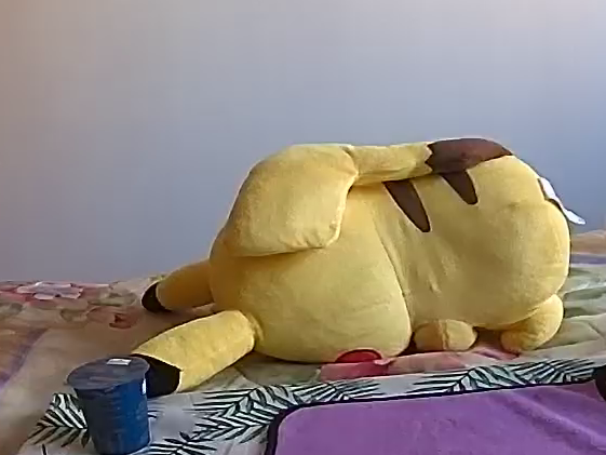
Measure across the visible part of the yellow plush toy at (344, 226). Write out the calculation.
Actual span ≈ 20.7 cm
Endpoints: (335, 145), (359, 349)
Span in pixels = √((359 − 335)² + (349 − 145)²) = 205 px
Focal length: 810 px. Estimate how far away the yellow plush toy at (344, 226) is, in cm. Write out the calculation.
Distance = focal length × actual span / span in pixels = 810 × 20.7 / 205 = 81.8 cm
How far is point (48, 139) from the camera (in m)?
1.793
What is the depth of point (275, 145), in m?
1.778
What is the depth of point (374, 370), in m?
0.776
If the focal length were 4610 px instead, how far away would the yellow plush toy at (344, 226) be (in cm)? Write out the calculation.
Distance = focal length × actual span / span in pixels = 4610 × 20.7 / 205 = 465.5 cm
